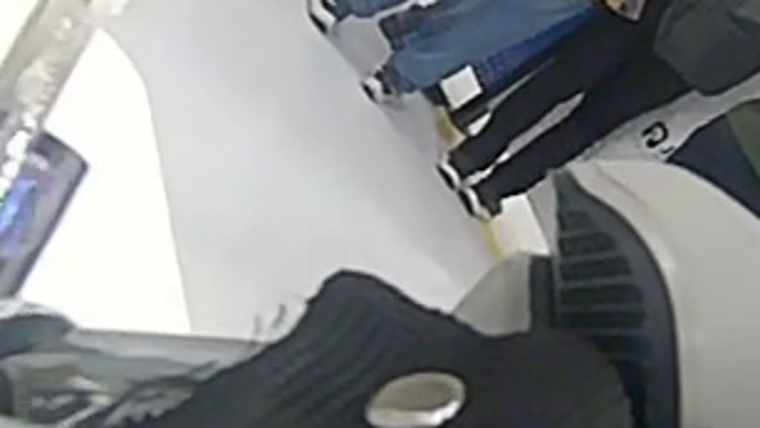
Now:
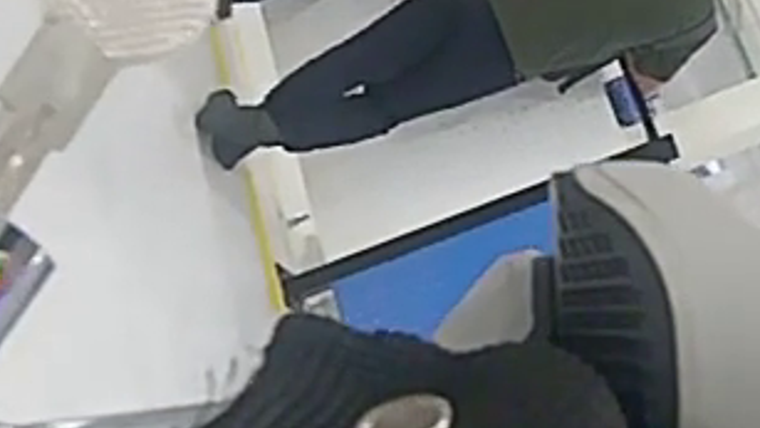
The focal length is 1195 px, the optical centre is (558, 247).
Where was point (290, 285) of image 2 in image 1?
out of view
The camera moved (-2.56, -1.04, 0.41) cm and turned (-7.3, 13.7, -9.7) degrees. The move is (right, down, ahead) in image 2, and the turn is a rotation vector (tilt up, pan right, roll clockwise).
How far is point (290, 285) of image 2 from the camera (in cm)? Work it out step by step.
Same point in image 1: out of view, so can't triangulate
Depth by eye ≈ 341.4 cm
